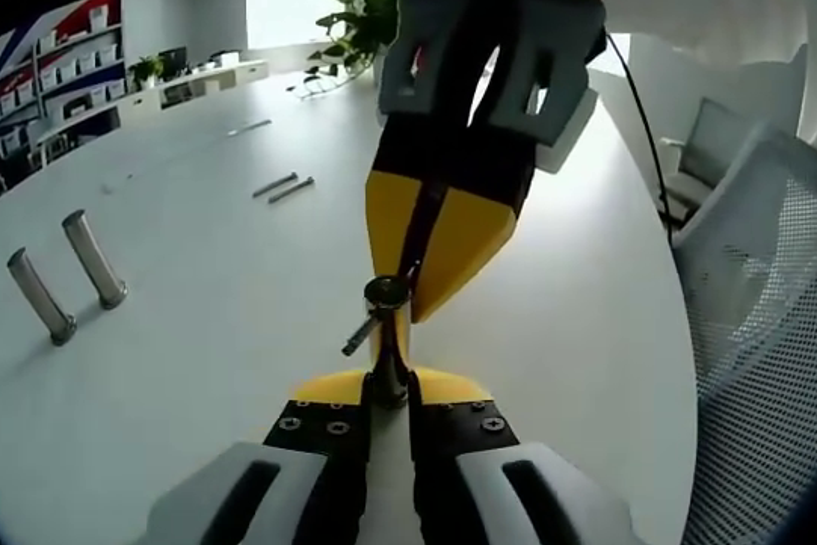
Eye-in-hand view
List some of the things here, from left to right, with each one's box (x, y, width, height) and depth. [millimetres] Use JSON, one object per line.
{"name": "white cabinet", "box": [116, 89, 46, 38], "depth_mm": 1930}
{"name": "green potted plant", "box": [128, 56, 35, 33], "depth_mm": 2171}
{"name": "black computer monitor", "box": [159, 47, 28, 33], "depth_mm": 2650}
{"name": "white cabinet", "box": [236, 60, 33, 26], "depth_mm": 2759}
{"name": "metal cylinder", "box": [364, 276, 47, 132], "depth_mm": 90}

